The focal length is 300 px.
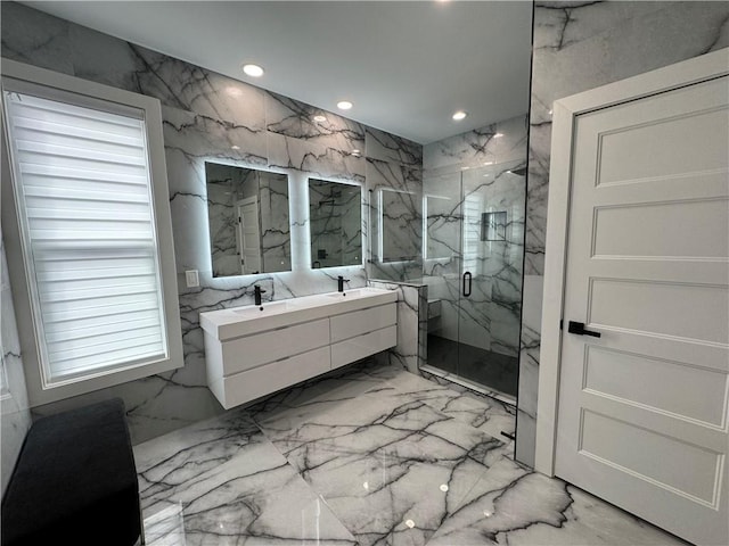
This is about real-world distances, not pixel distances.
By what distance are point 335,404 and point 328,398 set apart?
0.13 meters

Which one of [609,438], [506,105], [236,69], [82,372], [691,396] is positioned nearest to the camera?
[691,396]

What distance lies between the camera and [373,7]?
1.70 m

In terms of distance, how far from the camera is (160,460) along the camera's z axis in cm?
199

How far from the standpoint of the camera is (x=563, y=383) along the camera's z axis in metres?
1.69

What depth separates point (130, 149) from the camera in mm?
2006

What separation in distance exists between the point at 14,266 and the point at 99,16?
5.02 feet

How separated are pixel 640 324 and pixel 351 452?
6.01ft

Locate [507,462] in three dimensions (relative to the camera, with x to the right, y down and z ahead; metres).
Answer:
(0.92, 1.22, 1.92)

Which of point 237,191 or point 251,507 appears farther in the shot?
point 237,191

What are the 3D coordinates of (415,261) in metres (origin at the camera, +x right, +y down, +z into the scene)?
(0.70, -0.17, 4.13)

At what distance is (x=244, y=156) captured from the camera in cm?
255

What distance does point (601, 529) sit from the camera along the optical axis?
1.46m

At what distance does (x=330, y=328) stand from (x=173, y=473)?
1.42 meters

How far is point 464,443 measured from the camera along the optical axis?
2119 mm

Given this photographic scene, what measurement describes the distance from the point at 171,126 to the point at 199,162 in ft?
0.92

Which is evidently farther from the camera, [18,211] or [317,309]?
[317,309]

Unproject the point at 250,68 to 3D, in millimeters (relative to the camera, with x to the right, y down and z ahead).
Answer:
(-880, -1572, 2289)

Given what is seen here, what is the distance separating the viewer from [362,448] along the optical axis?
2080 mm

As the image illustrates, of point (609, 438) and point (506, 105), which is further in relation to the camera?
point (506, 105)

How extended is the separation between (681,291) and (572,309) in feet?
1.40

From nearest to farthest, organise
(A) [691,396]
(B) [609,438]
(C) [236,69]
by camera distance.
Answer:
1. (A) [691,396]
2. (B) [609,438]
3. (C) [236,69]

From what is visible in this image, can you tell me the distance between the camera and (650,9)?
129 cm
